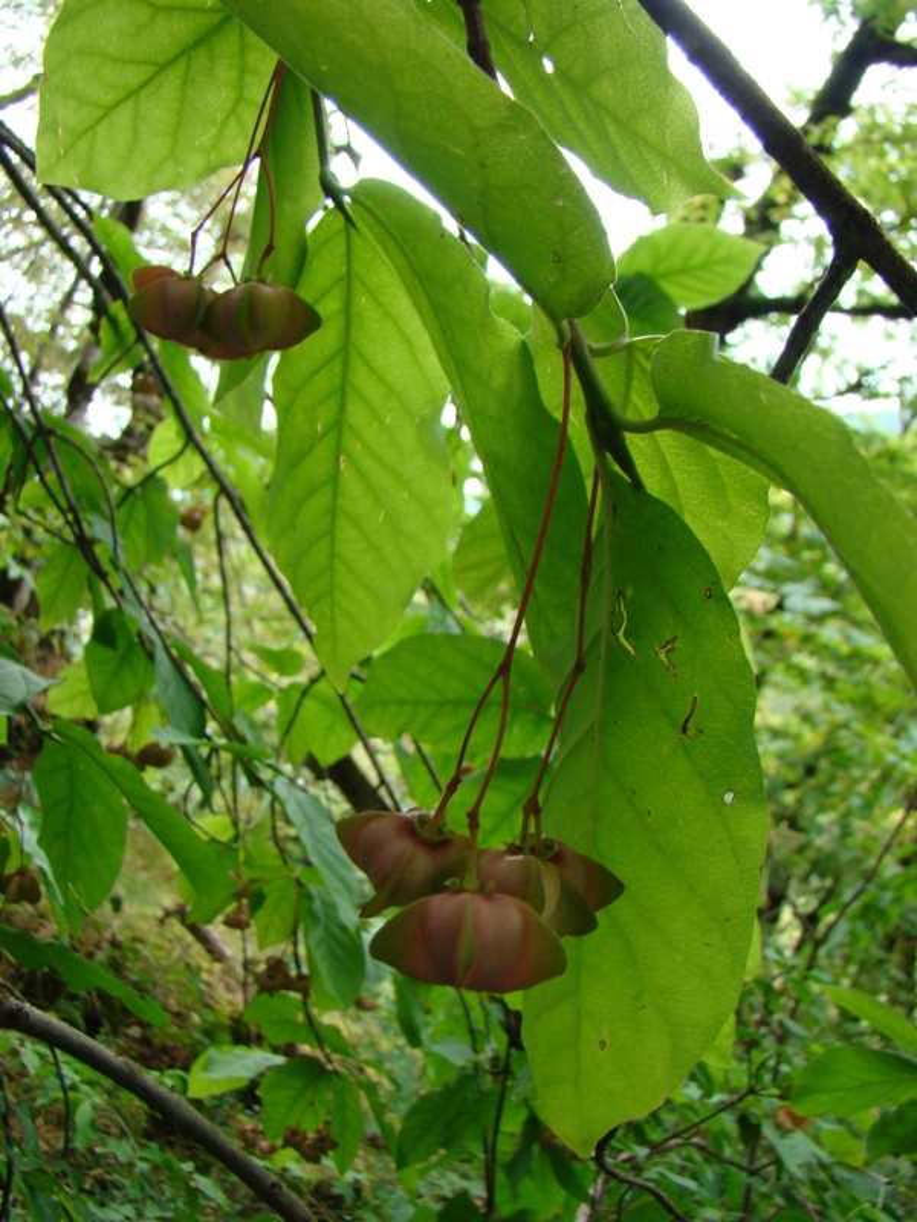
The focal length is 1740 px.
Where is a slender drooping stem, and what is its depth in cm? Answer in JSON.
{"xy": [508, 651], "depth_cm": 21.1}
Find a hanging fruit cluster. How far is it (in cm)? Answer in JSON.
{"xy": [466, 879], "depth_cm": 20.4}
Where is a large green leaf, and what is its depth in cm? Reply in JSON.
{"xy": [653, 825], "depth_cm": 22.1}
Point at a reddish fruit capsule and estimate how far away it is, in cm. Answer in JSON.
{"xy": [471, 943], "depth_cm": 19.4}
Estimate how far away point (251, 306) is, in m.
0.246
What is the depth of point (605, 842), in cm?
22.4
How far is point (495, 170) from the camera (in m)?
0.189
